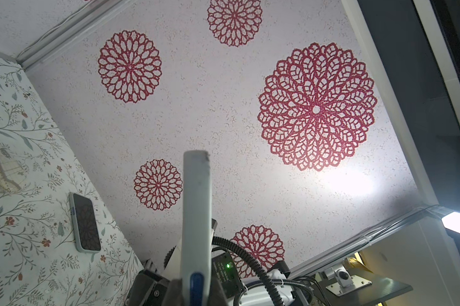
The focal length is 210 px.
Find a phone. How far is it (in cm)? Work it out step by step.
Location: (82, 207)
Edges: (79, 195), (89, 252)
Apparent size = sqrt((89 - 79)^2 + (252 - 195)^2) = 58 px
Actual size ≈ 14.3 cm
Distance = focal length * actual size / apparent size = 210 * 14.3 / 58 = 51.8 cm
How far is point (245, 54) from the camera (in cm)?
67.0
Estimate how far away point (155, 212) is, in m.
0.752
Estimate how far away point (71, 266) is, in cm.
44.1
